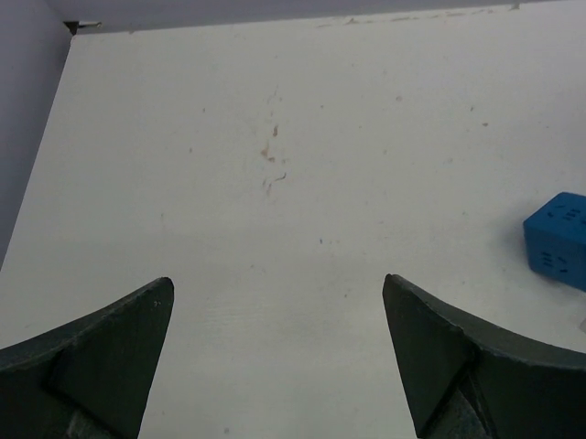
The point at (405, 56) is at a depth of 47.9 cm.
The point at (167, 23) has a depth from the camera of 54.6 cm.
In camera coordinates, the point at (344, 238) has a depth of 38.2 cm.
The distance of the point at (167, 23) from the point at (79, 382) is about 59.7 cm.
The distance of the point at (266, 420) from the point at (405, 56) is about 46.7 cm.
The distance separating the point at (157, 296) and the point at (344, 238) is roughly 27.1 cm.
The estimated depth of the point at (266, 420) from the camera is 31.9 cm.
